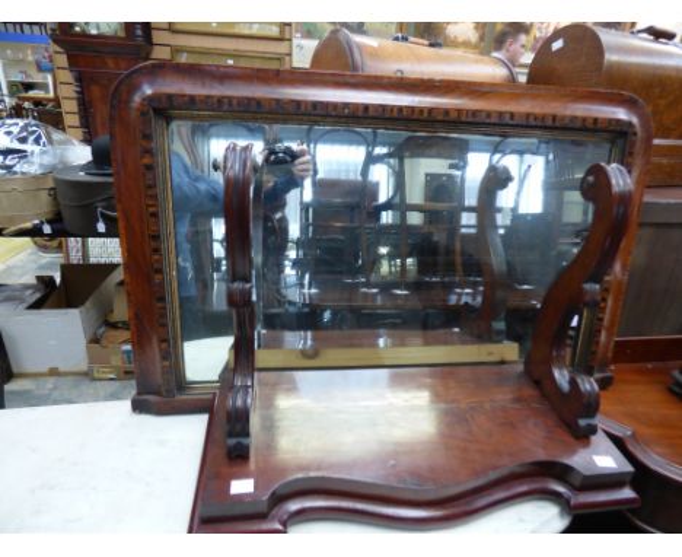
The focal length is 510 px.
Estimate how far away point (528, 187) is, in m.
1.18
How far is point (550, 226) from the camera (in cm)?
121.7
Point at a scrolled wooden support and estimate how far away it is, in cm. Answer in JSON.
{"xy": [241, 298], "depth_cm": 86.4}
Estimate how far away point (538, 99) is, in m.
1.04
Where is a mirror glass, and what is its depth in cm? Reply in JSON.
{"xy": [376, 241], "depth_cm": 116.6}
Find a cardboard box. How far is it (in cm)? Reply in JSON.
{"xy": [111, 355], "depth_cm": 202.9}
